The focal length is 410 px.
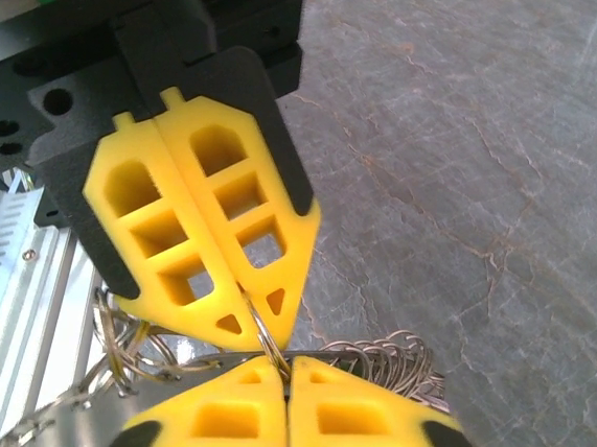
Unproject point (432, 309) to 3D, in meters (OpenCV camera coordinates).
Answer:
(0.084, 0.054, 0.257)

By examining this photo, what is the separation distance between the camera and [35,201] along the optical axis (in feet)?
1.223

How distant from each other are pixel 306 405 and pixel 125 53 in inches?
3.07

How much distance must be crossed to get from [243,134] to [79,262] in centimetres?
28.6

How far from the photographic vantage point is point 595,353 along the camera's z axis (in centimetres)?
22.8

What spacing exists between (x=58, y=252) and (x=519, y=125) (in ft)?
1.310

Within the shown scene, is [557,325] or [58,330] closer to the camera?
[557,325]

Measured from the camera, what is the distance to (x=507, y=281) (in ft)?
0.859

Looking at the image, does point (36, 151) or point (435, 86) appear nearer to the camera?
point (36, 151)

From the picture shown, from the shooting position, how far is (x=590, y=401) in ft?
0.703

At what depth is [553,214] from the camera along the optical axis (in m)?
0.288

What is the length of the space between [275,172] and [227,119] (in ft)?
0.053

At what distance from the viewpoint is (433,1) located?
1.655ft

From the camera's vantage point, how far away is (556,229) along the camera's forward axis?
0.921ft

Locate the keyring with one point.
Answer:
(381, 358)

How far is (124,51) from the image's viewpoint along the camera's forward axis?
0.085 meters

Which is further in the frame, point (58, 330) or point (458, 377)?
point (58, 330)

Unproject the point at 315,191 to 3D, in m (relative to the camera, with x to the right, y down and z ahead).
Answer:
(0.013, -0.026, 0.332)
